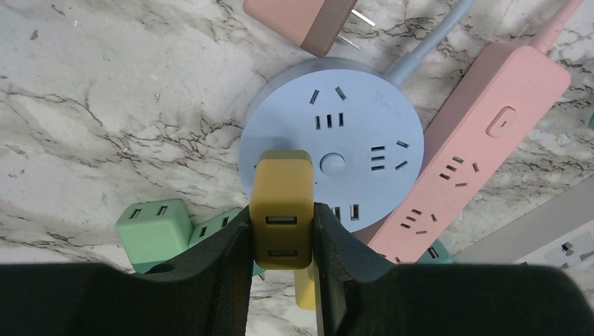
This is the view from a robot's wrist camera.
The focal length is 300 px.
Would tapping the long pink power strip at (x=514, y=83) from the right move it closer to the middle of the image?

Yes

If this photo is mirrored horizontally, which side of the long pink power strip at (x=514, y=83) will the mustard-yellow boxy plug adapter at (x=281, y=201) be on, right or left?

Right

